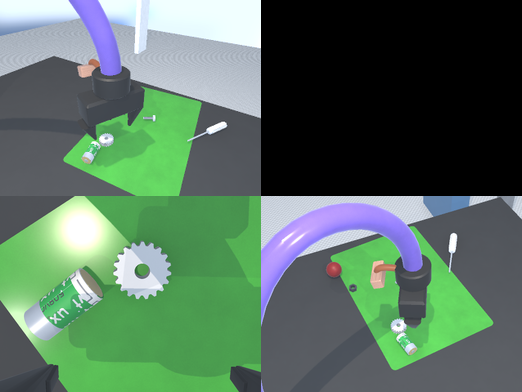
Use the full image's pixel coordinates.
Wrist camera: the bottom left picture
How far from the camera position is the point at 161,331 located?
20.4 centimetres

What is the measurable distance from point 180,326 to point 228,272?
0.174 ft

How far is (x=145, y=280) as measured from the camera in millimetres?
183

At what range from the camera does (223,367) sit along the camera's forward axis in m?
0.212

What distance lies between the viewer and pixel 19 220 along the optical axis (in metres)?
0.184

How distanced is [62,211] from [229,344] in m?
0.158

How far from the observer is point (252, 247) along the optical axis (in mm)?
189

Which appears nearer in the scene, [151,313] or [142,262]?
[142,262]

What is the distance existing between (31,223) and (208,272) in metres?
0.130

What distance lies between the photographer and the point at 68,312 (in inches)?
6.85

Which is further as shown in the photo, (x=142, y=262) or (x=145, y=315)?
(x=145, y=315)

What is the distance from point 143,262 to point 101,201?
5.1cm

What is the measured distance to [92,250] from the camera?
0.620 feet

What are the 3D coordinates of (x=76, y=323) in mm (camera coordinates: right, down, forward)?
(-41, 23, 203)

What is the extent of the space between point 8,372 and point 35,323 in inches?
2.63

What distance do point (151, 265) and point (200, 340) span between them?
0.073m

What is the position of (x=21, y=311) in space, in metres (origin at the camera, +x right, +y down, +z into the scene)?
(-0.082, 0.013, 0.200)

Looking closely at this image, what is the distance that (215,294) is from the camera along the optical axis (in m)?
0.197

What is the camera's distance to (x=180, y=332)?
0.205 m

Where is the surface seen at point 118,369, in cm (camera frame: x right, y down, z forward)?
(-0.9, 6.0, 21.2)

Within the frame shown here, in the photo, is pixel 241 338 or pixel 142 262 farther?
pixel 241 338
